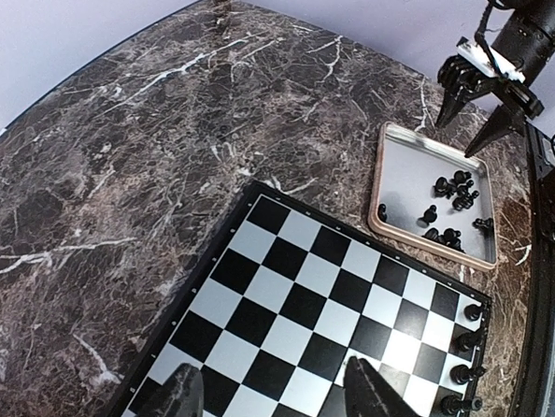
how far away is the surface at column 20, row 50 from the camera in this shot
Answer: About 30.4 cm.
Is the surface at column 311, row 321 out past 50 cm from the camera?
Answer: No.
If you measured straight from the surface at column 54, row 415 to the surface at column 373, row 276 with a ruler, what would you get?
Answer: About 30.7 cm.
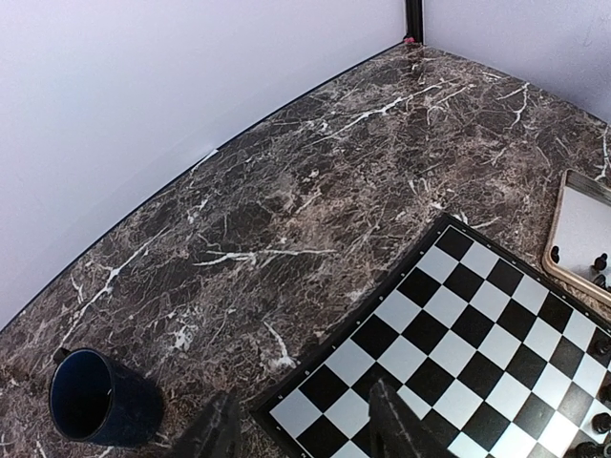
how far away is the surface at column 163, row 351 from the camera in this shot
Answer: About 32.2 cm.
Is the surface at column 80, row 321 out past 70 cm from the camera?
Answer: No.
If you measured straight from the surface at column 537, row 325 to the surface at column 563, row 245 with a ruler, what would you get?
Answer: About 11.8 cm.
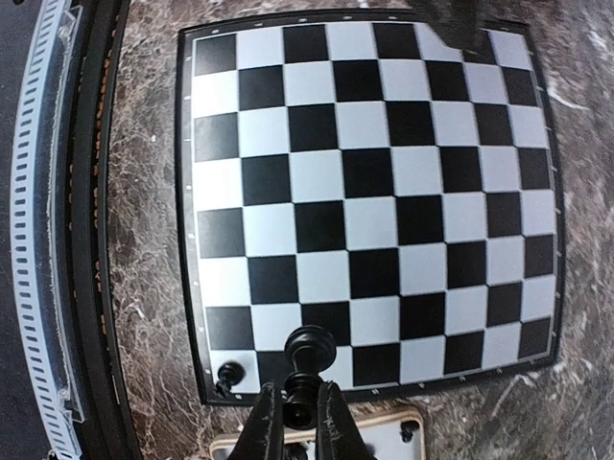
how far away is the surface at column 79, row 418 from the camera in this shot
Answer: About 23.2 cm.
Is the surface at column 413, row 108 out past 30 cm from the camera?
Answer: No.
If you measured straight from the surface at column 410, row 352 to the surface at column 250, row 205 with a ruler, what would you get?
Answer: About 14.2 cm.
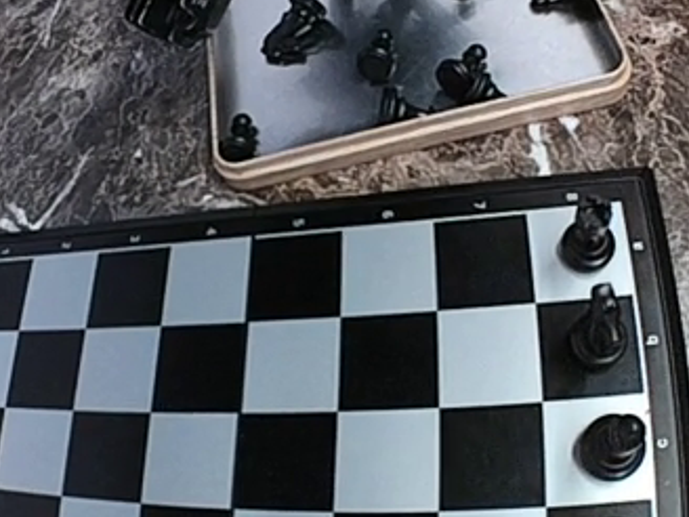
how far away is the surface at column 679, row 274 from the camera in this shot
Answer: About 23.1 cm.
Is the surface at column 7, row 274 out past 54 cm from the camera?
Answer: No.
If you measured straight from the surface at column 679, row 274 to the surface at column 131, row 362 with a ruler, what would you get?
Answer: About 19.3 cm.
